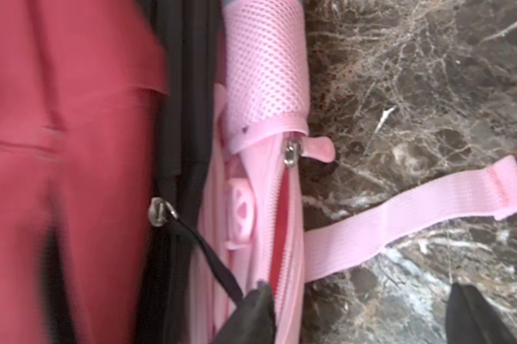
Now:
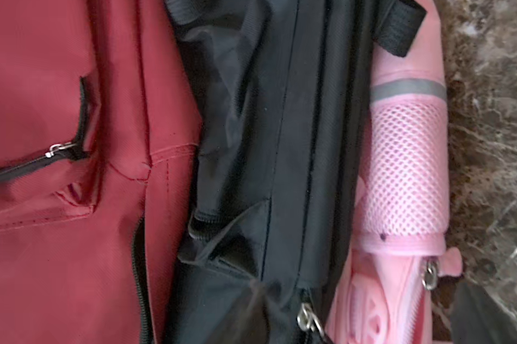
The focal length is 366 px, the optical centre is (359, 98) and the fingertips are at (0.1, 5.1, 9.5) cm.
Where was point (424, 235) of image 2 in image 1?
[281, 113]
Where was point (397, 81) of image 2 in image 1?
out of view
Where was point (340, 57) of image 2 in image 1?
out of view
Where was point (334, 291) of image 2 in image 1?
[201, 194]
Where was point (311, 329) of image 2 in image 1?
[165, 221]
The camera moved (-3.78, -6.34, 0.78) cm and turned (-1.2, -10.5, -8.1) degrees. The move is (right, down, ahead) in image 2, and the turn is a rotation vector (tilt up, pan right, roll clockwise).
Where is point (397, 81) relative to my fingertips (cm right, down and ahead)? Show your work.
Match in image 1: out of view, so can't triangulate
Depth by eye ≈ 20.7 cm
Right of the camera = (x - centre x) · depth / focal length = (397 - 359) · 20.7 / 366 = 2.1 cm
Down from the camera = (y - centre y) · depth / focal length = (81 - 98) · 20.7 / 366 = -1.0 cm
Offset = (right, down, depth) - fingertips = (2.1, -1.0, 20.7) - (0.1, 5.1, 9.5) = (2.0, -6.1, 11.2) cm
Between the fingers? no
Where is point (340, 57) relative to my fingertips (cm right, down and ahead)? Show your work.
Match in image 1: out of view, so can't triangulate
Depth by eye ≈ 19.3 cm
Right of the camera ≈ -1.0 cm
Down from the camera ≈ -2.0 cm
Offset = (right, down, depth) - fingertips = (-1.0, -2.0, 19.3) - (0.1, 5.1, 9.5) = (-1.1, -7.1, 9.8) cm
Between the fingers? no
